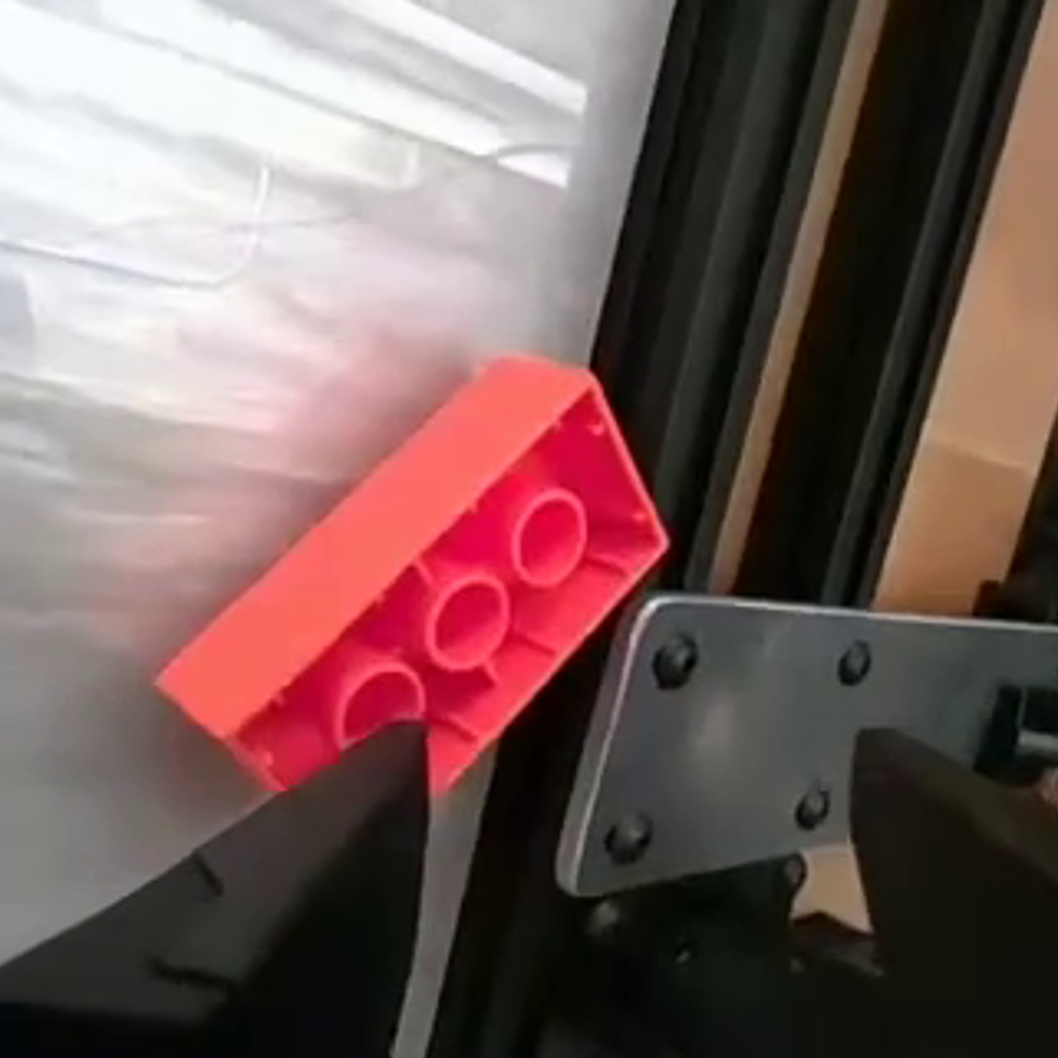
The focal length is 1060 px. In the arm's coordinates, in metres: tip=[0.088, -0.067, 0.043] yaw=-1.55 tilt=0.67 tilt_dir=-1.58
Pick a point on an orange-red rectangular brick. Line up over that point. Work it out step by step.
Orange-red rectangular brick: pixel (426, 575)
Where the gripper would land: (429, 639)
Error right in the image: about 0.001 m
Error up in the image: about 0.009 m
Image right, in the arm's axes = (cos(yaw), sin(yaw)) = (cos(-1.55), sin(-1.55)) = (0.021, -1.000)
Image up, in the arm's axes = (-sin(yaw), cos(yaw)) = (1.000, 0.021)
Move = error right * image right + error up * image up = 0.001 * (0.021, -1.000) + 0.009 * (1.000, 0.021) = (0.009, -0.001) m
Target = tip + move = (0.088, -0.067) + (0.009, -0.001) = (0.097, -0.068) m
Length of the move = sqrt(0.009^2 + (-0.001)^2) = 0.009 m
Lined up before moving (within 0.02 m)? 0.009 < 0.02, so yes
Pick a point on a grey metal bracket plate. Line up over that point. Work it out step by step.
Grey metal bracket plate: pixel (815, 743)
Where the gripper would land: (429, 639)
Error right in the image: about 0.091 m
Error up in the image: about -0.049 m
Image right, in the arm's axes = (cos(yaw), sin(yaw)) = (cos(-1.55), sin(-1.55)) = (0.021, -1.000)
Image up, in the arm's axes = (-sin(yaw), cos(yaw)) = (1.000, 0.021)
Move = error right * image right + error up * image up = 0.091 * (0.021, -1.000) + (-0.049) * (1.000, 0.021) = (-0.047, -0.092) m
Target = tip + move = (0.088, -0.067) + (-0.047, -0.092) = (0.041, -0.159) m
Length of the move = sqrt((-0.047)^2 + (-0.092)^2) = 0.103 m
Lined up before moving (within 0.02 m)? 0.103 >= 0.02, so no
